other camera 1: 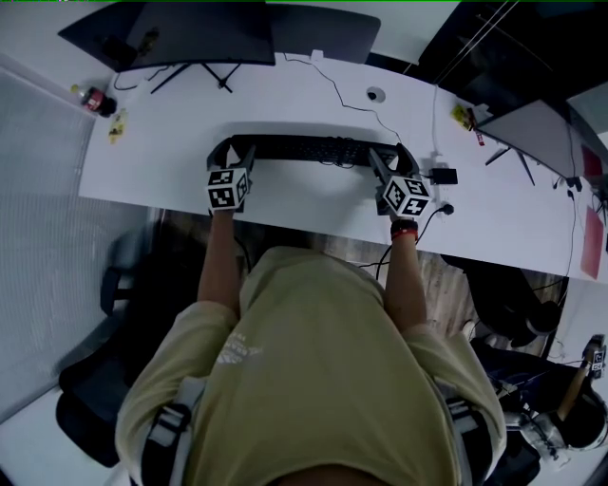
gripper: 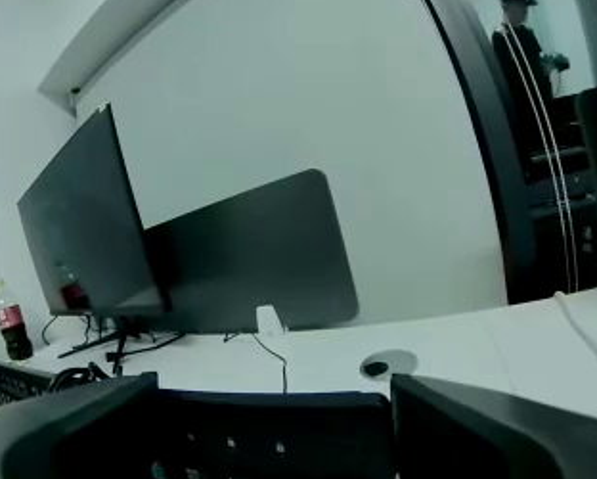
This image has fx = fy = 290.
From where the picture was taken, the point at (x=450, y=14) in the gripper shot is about 54.1 centimetres away.
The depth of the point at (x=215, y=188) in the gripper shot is 75.0 centimetres.
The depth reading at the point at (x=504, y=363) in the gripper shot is 25.3 centimetres.
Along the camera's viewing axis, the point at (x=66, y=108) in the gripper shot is 99.6 centimetres out.
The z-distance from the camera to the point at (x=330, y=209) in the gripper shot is 42.1 centimetres.
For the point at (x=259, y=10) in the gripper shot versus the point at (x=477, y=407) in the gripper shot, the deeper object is the point at (x=259, y=10) in the gripper shot.
